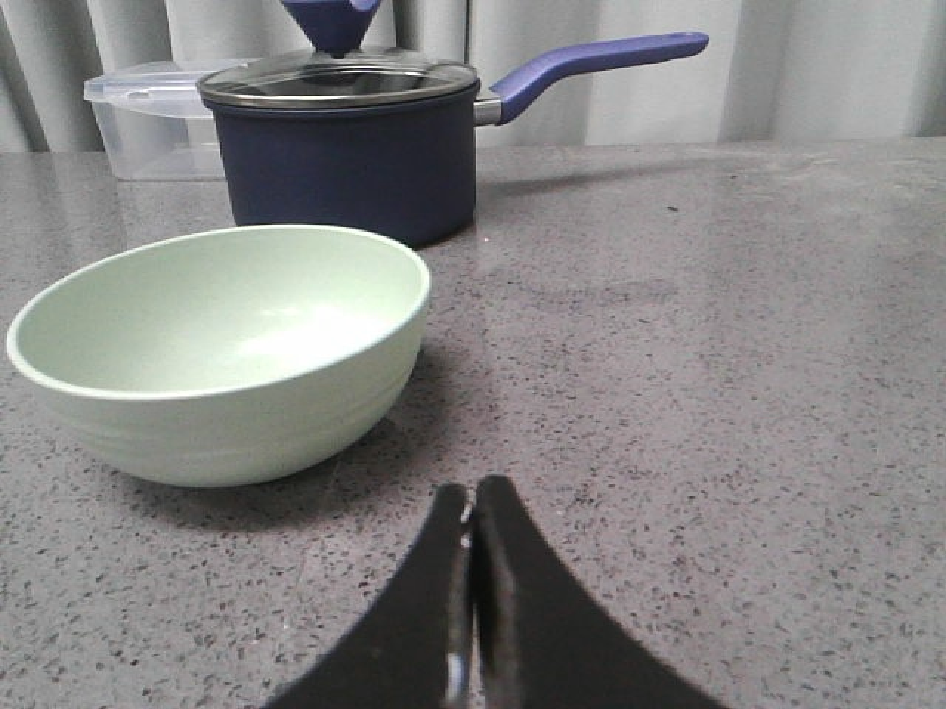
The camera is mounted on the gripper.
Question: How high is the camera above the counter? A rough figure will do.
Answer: It's 155 millimeters up.

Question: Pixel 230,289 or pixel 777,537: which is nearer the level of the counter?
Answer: Pixel 777,537 is lower.

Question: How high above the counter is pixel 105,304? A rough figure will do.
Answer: Its height is 42 millimeters.

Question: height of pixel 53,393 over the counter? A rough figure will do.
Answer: It's 53 millimeters up.

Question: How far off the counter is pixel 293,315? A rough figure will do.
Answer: Its height is 20 millimeters.

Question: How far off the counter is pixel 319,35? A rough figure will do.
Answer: Its height is 115 millimeters.

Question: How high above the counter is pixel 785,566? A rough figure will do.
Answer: It's 0 millimeters up.

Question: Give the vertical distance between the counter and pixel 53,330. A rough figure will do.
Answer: It's 45 millimeters up.

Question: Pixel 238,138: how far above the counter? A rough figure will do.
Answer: It's 67 millimeters up.

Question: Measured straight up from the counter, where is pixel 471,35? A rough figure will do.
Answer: It's 94 millimeters up.

